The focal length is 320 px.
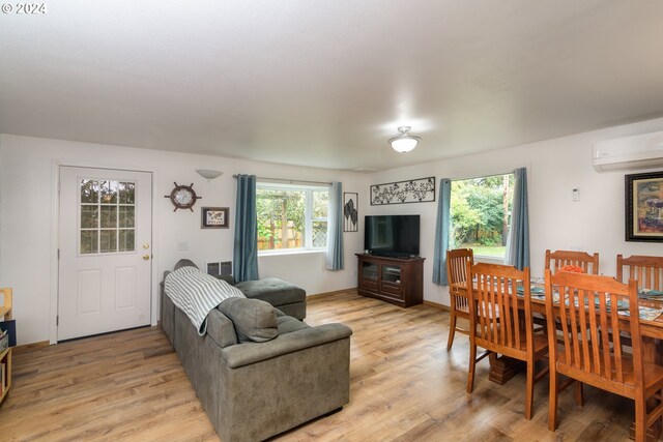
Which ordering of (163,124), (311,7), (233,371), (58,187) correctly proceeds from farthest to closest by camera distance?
(58,187) → (163,124) → (233,371) → (311,7)

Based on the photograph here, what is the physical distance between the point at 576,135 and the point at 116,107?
4.50 meters

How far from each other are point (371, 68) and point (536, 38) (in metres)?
0.86

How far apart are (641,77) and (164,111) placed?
348 centimetres

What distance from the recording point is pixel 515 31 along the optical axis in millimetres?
1554

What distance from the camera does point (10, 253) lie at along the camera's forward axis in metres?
3.36

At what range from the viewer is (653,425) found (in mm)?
2070

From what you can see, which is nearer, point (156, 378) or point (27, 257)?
point (156, 378)

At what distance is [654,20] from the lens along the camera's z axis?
147 cm

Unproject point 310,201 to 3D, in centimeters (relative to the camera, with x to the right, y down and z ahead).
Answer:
(-38, -35, 567)

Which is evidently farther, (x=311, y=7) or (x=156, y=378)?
(x=156, y=378)

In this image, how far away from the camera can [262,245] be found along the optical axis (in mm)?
5191

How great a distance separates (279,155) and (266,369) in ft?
10.2

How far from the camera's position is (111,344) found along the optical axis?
11.6 ft

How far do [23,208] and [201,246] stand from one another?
1886mm

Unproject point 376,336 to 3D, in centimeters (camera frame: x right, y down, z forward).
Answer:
(53, 138, 375)

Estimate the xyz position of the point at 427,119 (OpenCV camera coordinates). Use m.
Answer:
(0.88, -0.93, 2.89)

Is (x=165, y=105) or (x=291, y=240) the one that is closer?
(x=165, y=105)

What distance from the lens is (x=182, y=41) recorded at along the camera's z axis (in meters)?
1.63

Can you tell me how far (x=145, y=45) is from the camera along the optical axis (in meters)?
1.65

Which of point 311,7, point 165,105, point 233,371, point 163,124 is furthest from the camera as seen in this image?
point 163,124

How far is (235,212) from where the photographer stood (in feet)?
15.3

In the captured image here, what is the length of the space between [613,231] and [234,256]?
14.8ft
